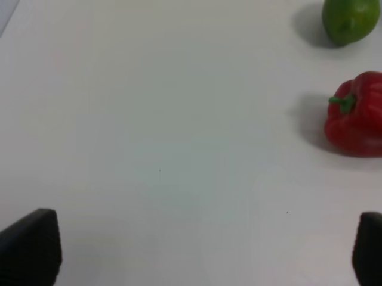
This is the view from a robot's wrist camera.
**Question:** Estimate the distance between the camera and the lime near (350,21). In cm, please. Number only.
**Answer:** 42

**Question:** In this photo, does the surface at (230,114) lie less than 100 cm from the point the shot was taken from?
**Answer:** yes

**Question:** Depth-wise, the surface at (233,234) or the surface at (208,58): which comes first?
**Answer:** surface at (233,234)

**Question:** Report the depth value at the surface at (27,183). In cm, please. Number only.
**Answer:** 39

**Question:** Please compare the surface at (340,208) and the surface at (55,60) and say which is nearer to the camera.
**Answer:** surface at (340,208)

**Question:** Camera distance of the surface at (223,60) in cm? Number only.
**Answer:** 48

